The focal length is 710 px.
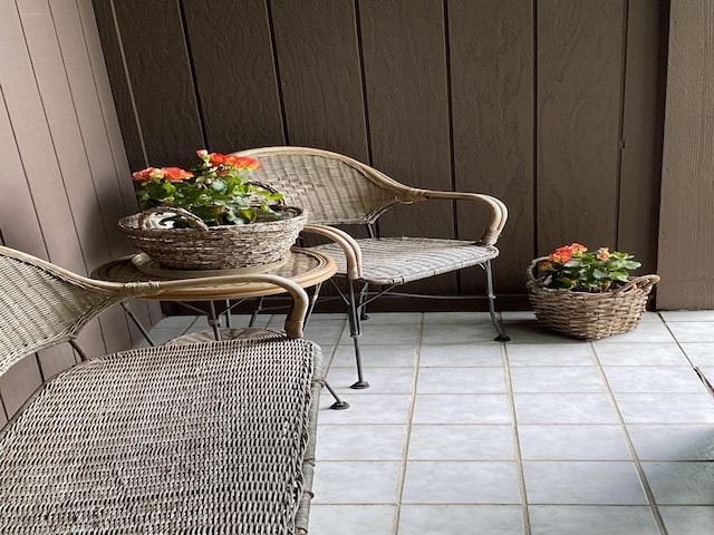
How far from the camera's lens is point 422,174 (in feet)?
9.05

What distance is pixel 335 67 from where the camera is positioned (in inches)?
105

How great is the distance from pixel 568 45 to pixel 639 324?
3.49ft

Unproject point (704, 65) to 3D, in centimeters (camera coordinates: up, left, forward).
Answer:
(71, -121, 247)

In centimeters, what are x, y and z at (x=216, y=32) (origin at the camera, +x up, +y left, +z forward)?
(89, 53, 268)

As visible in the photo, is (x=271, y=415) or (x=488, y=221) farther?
(x=488, y=221)

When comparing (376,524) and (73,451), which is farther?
(376,524)

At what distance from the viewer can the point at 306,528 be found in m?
1.08

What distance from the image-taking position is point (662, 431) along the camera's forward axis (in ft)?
6.39

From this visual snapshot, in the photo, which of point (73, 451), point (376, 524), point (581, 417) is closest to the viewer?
point (73, 451)

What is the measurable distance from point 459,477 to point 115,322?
4.79ft

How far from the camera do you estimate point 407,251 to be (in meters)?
2.51

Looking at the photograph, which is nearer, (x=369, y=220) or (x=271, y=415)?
(x=271, y=415)

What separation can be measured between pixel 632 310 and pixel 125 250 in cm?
190

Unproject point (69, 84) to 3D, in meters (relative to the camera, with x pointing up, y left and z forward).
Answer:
(0.63, 0.99, 2.44)

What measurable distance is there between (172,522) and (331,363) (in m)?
1.47

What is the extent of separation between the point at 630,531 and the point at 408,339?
123 cm

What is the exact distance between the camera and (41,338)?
62.3 inches

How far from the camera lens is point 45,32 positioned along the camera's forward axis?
2.31 metres

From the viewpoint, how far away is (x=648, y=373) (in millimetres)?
2277

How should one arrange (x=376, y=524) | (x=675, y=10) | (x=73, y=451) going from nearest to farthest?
(x=73, y=451) → (x=376, y=524) → (x=675, y=10)

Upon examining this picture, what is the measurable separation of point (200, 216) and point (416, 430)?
33.9 inches

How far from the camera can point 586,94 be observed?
2.58 meters
